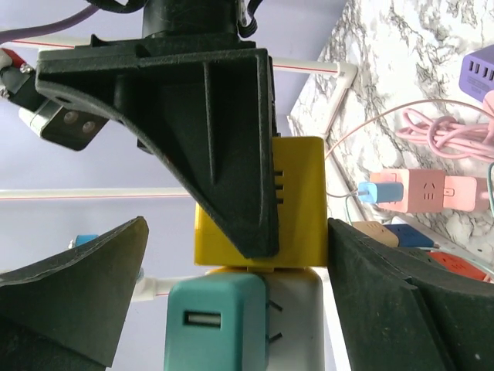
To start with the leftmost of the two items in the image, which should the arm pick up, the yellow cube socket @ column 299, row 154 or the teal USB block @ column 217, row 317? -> the teal USB block
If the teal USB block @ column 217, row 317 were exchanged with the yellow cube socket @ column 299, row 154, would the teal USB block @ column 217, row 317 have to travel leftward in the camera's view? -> no
